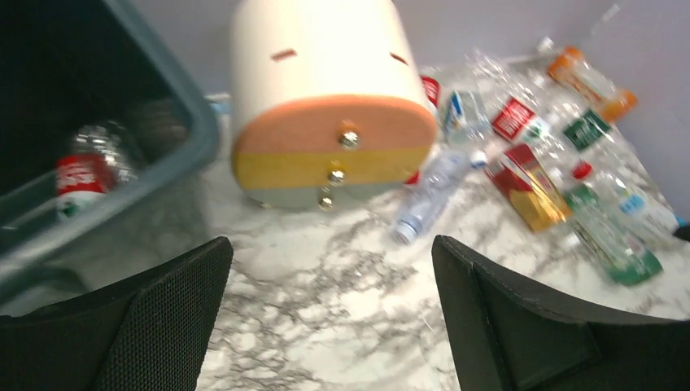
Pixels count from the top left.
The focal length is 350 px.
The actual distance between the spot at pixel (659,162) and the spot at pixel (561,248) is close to 0.34 metres.
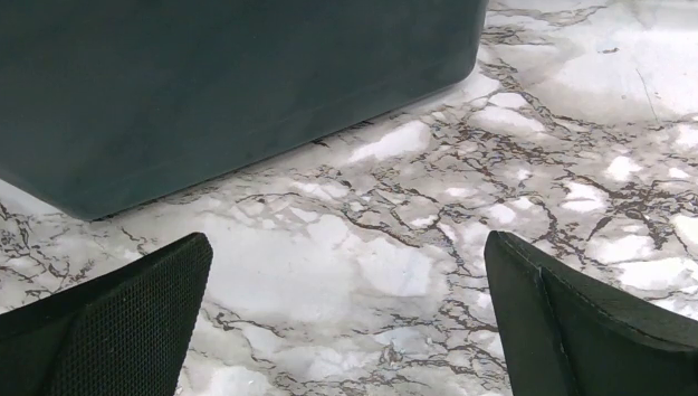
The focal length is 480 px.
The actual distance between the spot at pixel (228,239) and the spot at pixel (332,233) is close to 0.05 metres.
